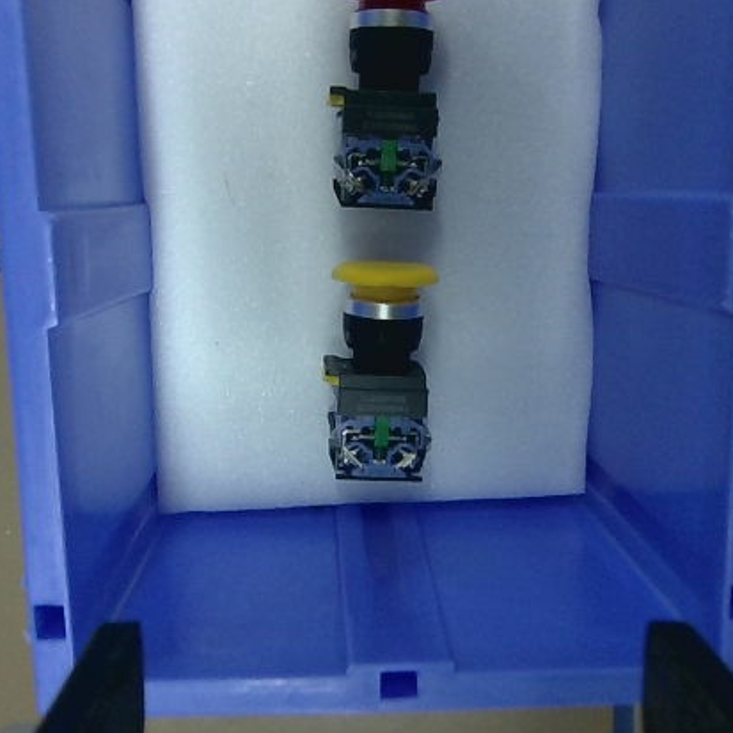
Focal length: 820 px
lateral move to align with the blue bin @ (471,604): right by 30 mm
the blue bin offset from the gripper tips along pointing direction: 101 mm
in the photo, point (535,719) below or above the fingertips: below
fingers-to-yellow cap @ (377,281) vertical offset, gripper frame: up by 64 mm
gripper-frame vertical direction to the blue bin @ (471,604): down
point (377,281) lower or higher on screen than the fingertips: higher
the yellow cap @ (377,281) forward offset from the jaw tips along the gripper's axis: 134 mm
